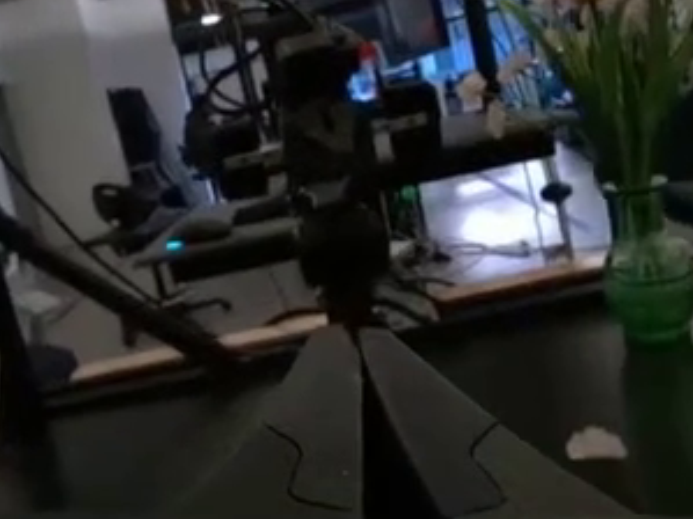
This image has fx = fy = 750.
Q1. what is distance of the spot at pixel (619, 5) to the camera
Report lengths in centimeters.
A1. 59.0 cm

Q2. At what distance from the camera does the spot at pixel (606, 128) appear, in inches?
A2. 25.0 in

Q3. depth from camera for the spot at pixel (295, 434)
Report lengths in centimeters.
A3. 7.2 cm

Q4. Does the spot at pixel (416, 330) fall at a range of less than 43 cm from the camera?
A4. no

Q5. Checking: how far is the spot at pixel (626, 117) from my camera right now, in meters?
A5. 0.625 m

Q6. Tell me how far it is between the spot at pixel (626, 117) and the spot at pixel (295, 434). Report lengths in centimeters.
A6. 61.3 cm

